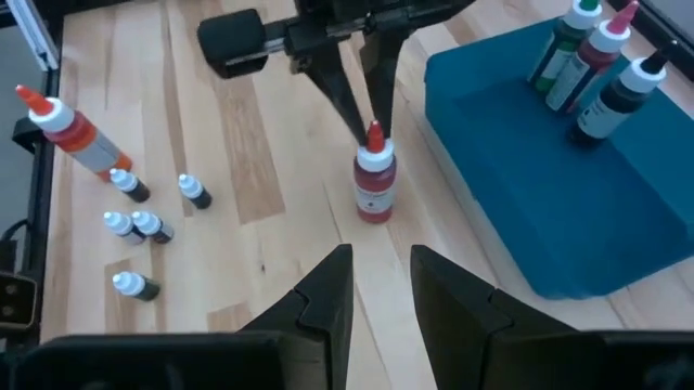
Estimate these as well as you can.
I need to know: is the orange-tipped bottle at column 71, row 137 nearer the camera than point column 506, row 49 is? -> yep
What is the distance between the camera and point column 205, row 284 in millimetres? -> 318
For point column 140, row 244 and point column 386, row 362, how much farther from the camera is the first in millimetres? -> 52
